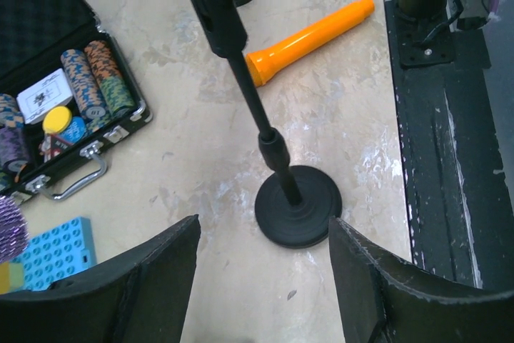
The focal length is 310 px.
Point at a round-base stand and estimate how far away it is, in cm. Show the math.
Position in the image: (293, 225)
Endpoints: (274, 242), (319, 170)
Apparent size = sqrt((319 - 274)^2 + (242 - 170)^2) = 85 px
Physical size ≈ 10.7 cm
Distance from the camera = focal length * physical size / apparent size = 310 * 10.7 / 85 = 39.0 cm
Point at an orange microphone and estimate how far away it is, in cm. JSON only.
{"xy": [270, 60], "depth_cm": 44.4}
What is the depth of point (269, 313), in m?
0.366
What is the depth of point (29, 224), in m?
0.472
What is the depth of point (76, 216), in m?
0.461
